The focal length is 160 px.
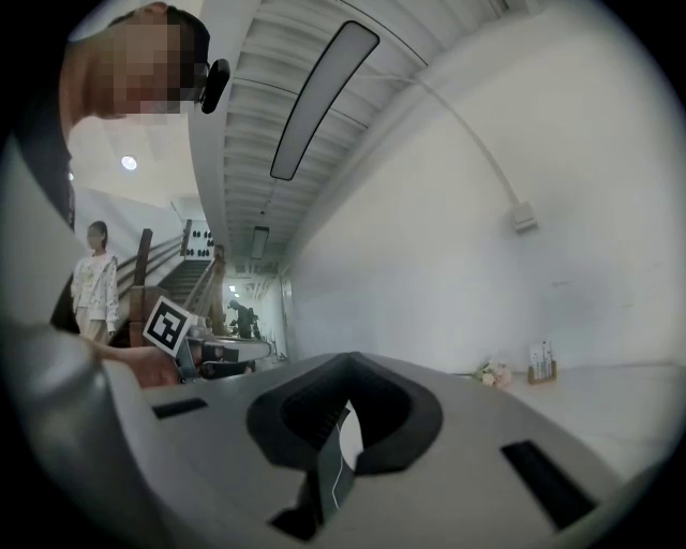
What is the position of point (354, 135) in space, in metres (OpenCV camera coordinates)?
(0.077, -1.287, 1.223)

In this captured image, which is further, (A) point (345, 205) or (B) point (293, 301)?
(B) point (293, 301)

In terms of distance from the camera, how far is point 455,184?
2.007 feet

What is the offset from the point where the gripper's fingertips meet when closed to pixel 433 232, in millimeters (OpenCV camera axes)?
(441, -258, 617)

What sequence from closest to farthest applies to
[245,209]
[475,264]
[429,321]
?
[475,264] < [429,321] < [245,209]

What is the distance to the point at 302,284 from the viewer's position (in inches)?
92.54

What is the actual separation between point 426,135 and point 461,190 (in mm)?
438

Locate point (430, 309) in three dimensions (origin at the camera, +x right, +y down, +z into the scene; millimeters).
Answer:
(417, 178, 730)

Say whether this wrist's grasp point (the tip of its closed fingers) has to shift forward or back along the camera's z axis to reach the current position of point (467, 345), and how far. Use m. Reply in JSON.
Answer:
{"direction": "forward", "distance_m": 0.452}

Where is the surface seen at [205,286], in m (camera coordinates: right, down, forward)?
(-1.690, 0.160, 1.559)

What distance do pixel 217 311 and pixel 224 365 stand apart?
271.1 centimetres

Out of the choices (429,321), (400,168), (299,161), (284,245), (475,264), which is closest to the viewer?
(475,264)

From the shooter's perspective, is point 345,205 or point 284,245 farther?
point 284,245

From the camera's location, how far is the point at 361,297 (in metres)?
1.19

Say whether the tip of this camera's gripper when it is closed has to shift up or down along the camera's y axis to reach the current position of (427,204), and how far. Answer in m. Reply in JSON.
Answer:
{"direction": "up", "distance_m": 0.413}

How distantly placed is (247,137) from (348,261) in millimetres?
1453

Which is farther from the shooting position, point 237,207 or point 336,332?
point 237,207

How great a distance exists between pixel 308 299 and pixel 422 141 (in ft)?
6.80

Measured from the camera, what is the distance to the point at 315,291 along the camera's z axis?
195.1 cm

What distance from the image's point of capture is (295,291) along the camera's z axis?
268.6 cm

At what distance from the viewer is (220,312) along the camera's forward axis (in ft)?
6.95

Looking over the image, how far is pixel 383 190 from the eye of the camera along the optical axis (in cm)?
100.8

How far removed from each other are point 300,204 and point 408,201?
5.730ft

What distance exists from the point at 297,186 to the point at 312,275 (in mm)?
1137

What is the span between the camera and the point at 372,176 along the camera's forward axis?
110.0 centimetres

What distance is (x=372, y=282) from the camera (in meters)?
1.10

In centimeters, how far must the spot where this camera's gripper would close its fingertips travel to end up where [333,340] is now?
159.0
